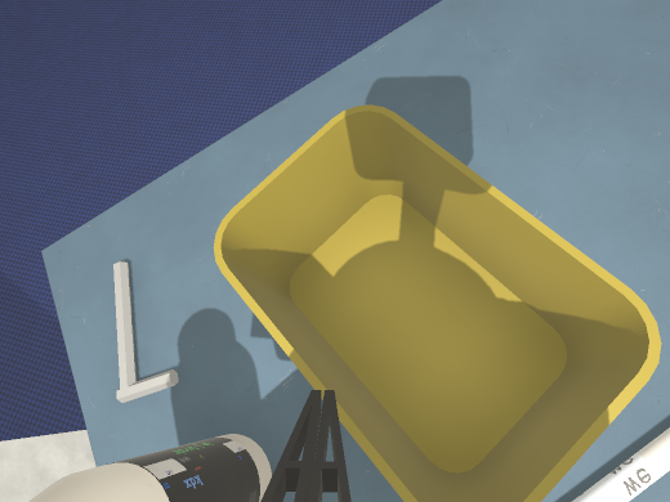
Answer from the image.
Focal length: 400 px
Question: What's the range from the camera to the bottle at x=150, y=498 (metres)?
Answer: approximately 0.129 meters

Question: depth of the hex key at x=126, y=345 relative to the point at x=592, y=272, how much more
Measure in metres.
Answer: approximately 0.116 meters

Question: Is the point at x=184, y=353 further back in the scene than the pen at x=651, y=462? Answer yes or no.
Answer: yes

Question: Which is the closer of the two, the point at x=438, y=489 or the bin at x=437, y=319?
Answer: the point at x=438, y=489

Question: What's the depth to the point at x=669, y=101 (metres)?
Answer: approximately 0.214 meters

